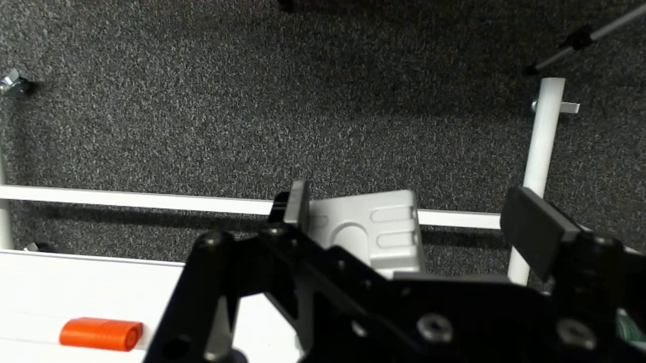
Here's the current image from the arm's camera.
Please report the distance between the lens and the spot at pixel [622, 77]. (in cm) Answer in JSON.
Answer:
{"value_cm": 76.4}
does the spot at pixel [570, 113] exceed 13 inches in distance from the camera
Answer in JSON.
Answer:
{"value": true}
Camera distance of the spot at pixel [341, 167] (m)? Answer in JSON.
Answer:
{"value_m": 0.860}
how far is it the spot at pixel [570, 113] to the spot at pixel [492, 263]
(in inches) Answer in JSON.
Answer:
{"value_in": 15.5}
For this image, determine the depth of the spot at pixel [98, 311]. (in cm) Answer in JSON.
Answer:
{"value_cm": 22.2}
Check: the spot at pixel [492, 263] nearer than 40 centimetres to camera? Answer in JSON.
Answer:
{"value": false}
